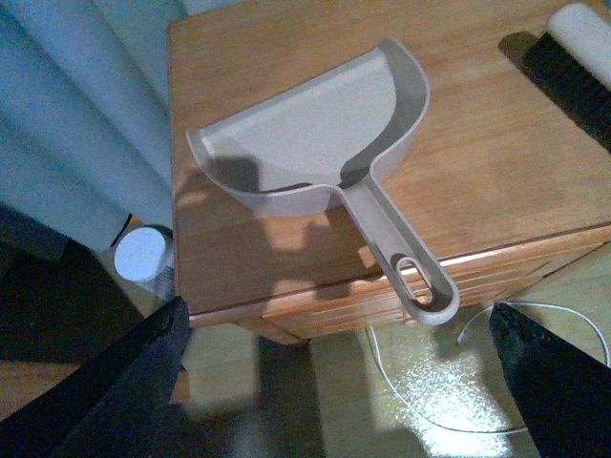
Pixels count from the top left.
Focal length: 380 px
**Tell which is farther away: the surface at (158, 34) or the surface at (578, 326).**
the surface at (578, 326)

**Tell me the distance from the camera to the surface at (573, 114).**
0.348 m

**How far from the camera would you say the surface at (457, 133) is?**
0.361 m

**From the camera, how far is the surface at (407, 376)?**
0.740 m

